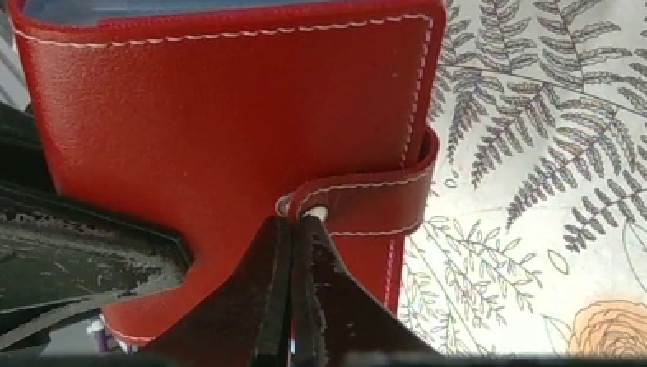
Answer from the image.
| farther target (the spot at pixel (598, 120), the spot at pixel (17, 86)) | spot at pixel (17, 86) |
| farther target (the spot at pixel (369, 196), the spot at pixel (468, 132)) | spot at pixel (468, 132) |
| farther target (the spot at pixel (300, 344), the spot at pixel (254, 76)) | spot at pixel (254, 76) |
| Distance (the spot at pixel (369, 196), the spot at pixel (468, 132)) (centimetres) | 11.5 |
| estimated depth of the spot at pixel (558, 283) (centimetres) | 23.6 |
